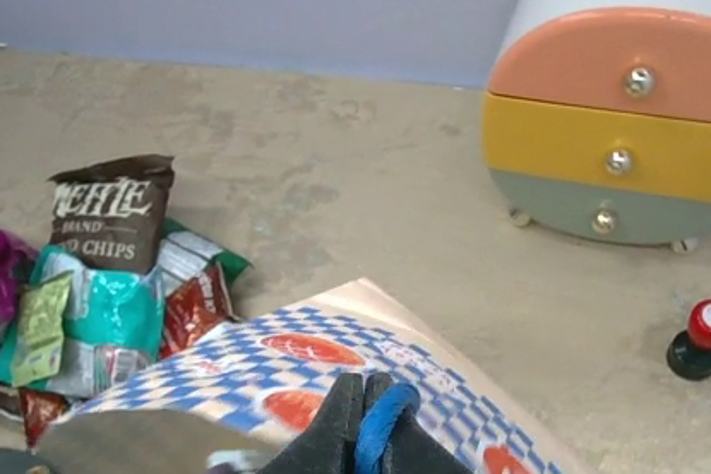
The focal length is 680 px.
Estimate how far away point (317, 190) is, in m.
0.729
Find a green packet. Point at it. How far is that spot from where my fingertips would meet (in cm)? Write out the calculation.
Where the fingertips would meet: pixel (364, 385), depth ≈ 15.0 cm
Green packet: pixel (40, 331), depth ≈ 59.7 cm
Forward = object depth - fingertip depth = 59.7 - 15.0 = 44.7 cm
Right of the fingertips ≈ -29.3 cm
Down from the fingertips ≈ 0.0 cm
Distance = sqrt(forward^2 + right^2 + down^2) = sqrt(44.7^2 + (-29.3)^2 + 0.0^2) = 53.4 cm
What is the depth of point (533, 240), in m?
0.661
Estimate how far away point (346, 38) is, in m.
0.789
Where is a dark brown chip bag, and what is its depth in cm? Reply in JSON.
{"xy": [108, 202], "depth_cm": 66.1}
